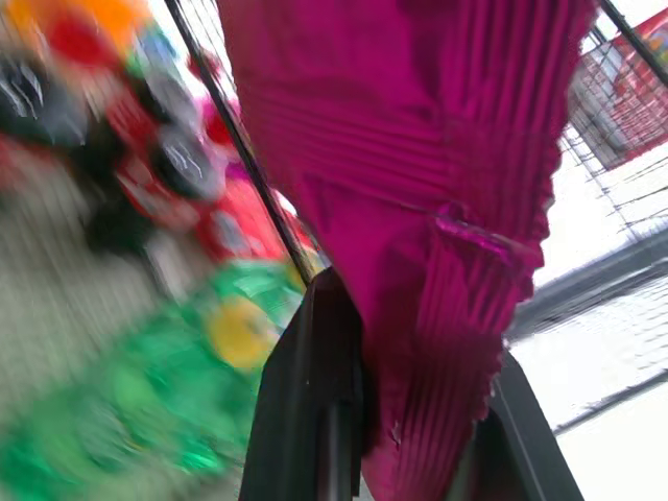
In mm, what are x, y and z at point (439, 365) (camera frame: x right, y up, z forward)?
(16, -16, 58)

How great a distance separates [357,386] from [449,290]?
0.065 feet

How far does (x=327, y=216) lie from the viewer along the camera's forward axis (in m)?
0.067

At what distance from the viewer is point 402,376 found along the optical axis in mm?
61

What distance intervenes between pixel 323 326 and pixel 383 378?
0.041 ft

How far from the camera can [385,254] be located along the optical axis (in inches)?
2.37

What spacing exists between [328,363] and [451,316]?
1.9 centimetres

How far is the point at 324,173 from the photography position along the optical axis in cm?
6.5

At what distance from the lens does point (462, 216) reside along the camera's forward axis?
55 mm

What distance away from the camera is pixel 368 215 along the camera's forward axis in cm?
6.2

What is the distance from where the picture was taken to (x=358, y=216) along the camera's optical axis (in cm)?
6.3

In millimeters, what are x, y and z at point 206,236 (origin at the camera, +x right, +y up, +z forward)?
(-117, 13, 390)

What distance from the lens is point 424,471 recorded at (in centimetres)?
6.5

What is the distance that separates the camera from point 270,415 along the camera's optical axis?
0.192 ft

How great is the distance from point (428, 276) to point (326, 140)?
2.6 centimetres

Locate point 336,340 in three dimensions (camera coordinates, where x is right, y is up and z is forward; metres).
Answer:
(0.001, -0.014, 0.065)
